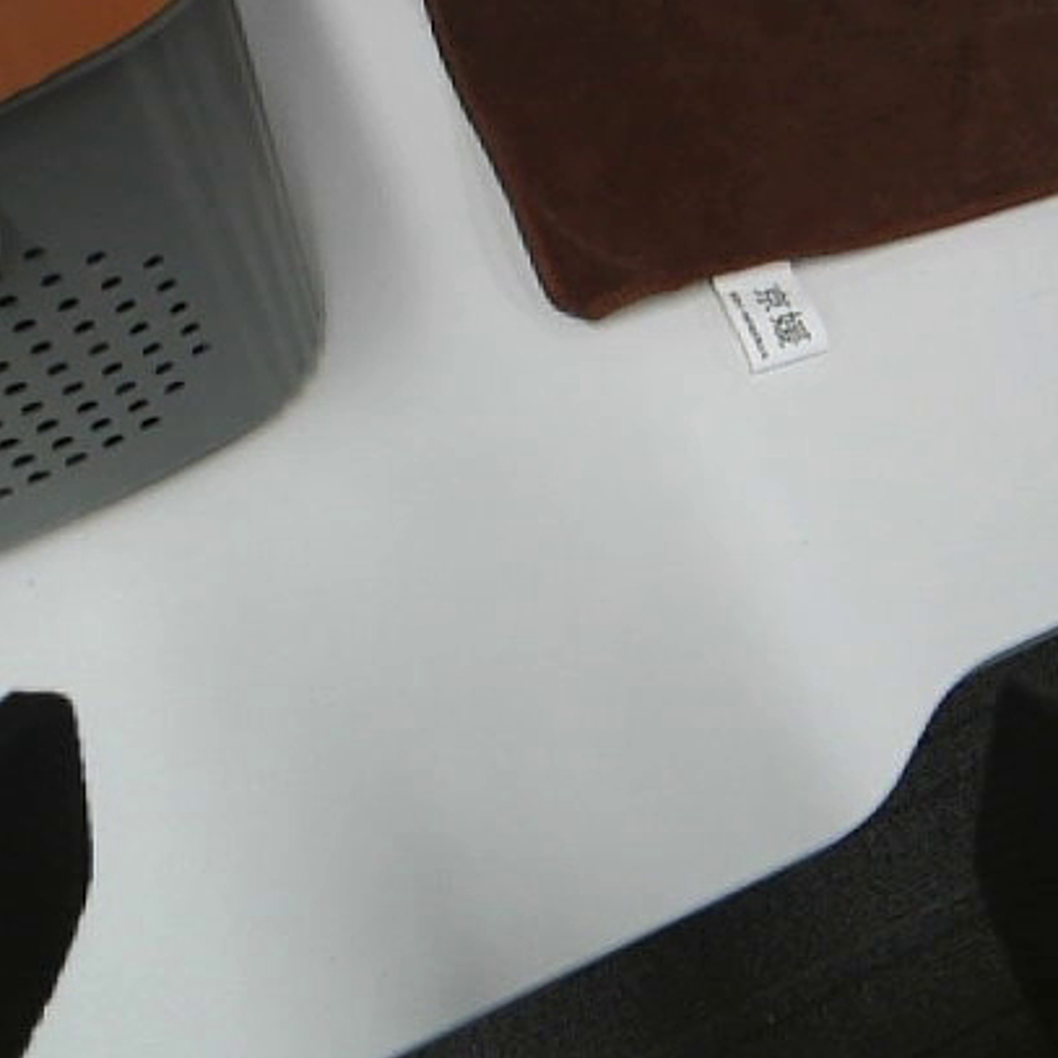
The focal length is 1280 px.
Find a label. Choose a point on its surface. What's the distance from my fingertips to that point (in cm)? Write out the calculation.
Where the fingertips would meet: pixel (532, 778), depth ≈ 12.1 cm
Label: pixel (770, 315), depth ≈ 39.6 cm
Forward = object depth − fingertip depth = 39.6 − 12.1 = 27.5 cm
Right of the fingertips ≈ 7.3 cm
Down from the fingertips ≈ -7.1 cm
Straight-line distance = √(forward² + right² + down²) = √(27.5² + 7.3² + (-7.1)²) = 29.3 cm
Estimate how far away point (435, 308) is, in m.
0.402
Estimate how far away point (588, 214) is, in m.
0.413
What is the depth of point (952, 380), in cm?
38.6
